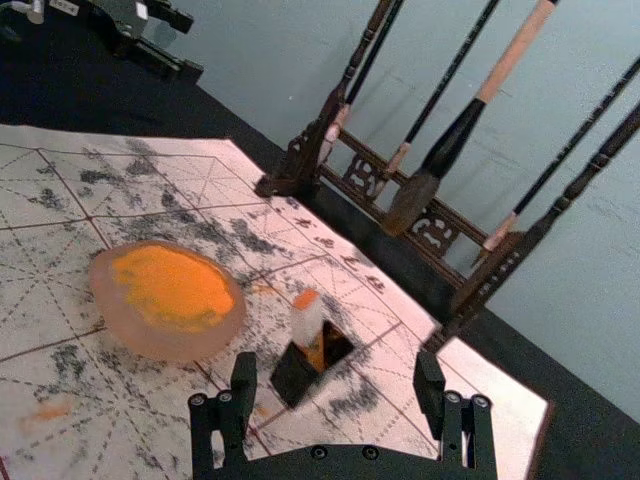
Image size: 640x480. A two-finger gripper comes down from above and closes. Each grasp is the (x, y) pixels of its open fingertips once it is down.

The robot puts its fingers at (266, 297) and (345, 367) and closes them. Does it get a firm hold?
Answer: Yes

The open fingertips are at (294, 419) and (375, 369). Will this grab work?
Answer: No

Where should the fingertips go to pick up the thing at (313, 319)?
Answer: [[265, 353], [355, 325]]

